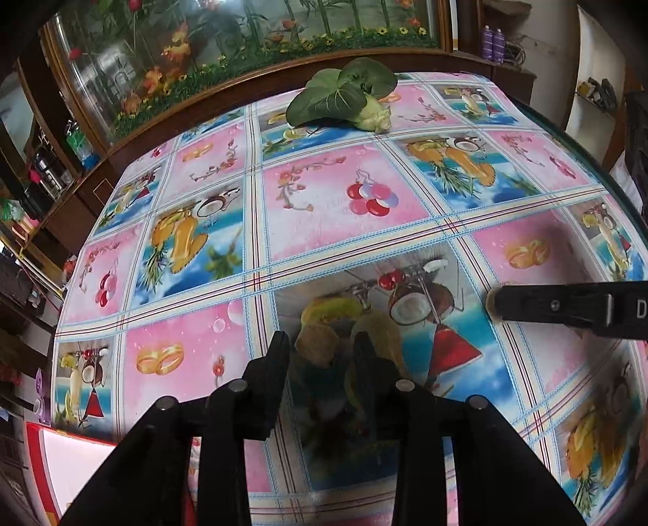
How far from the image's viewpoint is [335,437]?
4.34 inches

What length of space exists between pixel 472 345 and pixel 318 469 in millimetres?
109

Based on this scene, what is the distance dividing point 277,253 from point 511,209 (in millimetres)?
201

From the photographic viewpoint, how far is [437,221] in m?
0.170

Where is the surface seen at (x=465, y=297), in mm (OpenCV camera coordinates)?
(89, 15, 136)

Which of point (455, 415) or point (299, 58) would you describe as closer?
point (455, 415)

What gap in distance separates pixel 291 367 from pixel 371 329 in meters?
0.051

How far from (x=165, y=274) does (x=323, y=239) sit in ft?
0.474

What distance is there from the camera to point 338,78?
0.231 m

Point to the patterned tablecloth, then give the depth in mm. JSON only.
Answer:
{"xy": [344, 211], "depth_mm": 192}

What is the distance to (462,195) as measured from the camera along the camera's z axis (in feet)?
0.593

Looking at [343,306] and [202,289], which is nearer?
[343,306]

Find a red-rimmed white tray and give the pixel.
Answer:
(61, 465)

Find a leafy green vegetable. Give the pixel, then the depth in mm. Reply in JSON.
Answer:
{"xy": [344, 101], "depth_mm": 231}

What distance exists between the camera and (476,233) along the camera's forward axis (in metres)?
0.158

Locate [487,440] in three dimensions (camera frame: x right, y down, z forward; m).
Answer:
(0.048, 0.048, 0.048)

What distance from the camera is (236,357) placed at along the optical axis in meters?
0.143

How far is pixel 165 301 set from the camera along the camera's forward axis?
177 millimetres

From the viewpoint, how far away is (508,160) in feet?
0.660

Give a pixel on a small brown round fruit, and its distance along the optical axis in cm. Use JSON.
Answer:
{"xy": [317, 349], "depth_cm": 13.8}

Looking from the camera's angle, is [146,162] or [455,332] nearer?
[455,332]
